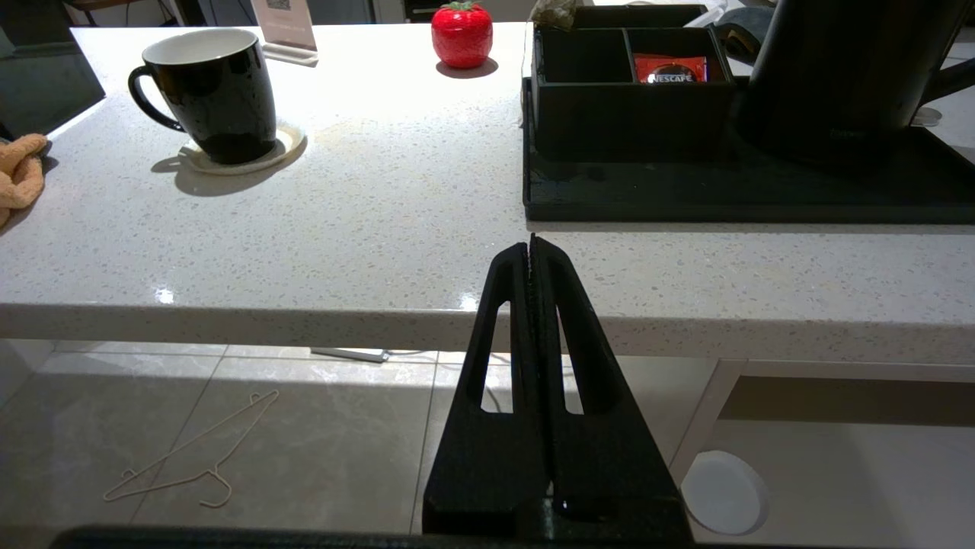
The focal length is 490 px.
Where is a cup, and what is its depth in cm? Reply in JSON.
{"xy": [204, 65], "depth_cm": 38.4}
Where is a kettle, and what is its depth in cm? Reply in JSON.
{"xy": [848, 75], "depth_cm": 36.2}
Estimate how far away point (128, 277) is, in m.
0.325
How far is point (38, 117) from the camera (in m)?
0.473
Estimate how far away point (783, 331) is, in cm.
29.2
